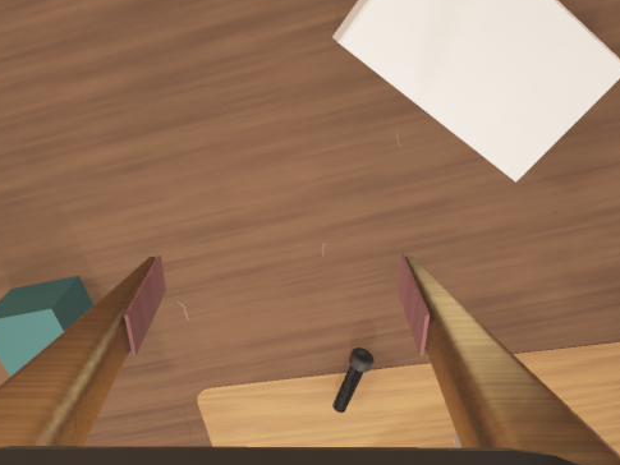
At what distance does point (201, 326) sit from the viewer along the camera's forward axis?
0.782 ft

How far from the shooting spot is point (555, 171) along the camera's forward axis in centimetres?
20.2

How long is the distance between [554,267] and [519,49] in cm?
12.1

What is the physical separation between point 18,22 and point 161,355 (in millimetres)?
175

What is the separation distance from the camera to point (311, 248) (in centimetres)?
21.8

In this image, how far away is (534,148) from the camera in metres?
0.164

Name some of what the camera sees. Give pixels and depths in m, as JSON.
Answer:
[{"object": "block", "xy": [32, 318], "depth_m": 0.201}, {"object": "bolt", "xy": [352, 377], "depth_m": 0.243}]

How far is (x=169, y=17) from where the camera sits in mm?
168

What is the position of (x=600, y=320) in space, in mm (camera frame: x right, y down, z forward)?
(150, 45, 240)

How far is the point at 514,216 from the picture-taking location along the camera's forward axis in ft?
0.695

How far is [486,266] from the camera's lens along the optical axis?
0.224 meters

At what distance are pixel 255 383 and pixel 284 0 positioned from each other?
19.9 centimetres

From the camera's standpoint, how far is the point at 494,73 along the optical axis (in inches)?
5.94

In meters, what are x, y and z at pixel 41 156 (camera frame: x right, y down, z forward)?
(-0.121, -0.034, 0.193)

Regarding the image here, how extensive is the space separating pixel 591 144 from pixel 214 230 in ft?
0.568
